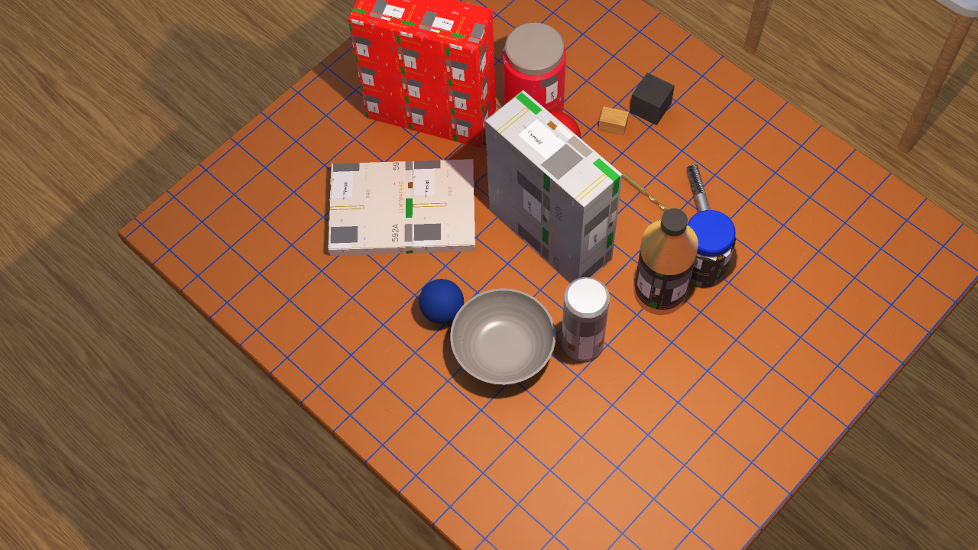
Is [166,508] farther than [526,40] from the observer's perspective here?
Yes

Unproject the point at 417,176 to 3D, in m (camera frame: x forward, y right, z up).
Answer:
(1.755, -0.095, 0.131)

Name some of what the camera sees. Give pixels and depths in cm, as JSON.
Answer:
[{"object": "bottle", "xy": [665, 263], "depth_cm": 155.6}, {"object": "block", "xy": [613, 121], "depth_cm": 178.0}]

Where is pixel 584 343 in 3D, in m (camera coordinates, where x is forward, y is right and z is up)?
(1.595, 0.115, -0.082)

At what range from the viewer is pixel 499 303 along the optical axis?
5.462ft

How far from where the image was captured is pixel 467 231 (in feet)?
5.628

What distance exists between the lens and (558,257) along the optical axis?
5.471 feet

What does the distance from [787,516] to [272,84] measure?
4.427 feet

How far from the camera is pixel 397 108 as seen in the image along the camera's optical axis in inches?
69.79

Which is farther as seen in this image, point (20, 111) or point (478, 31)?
point (20, 111)

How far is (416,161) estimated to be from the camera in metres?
1.766

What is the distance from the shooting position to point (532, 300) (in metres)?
1.648

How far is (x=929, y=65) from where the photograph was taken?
2.748 metres

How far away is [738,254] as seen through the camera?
5.609 ft

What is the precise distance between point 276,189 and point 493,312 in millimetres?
348

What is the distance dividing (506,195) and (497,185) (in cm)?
1.8

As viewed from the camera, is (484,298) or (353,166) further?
(353,166)

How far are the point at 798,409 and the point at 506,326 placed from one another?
37.1 cm
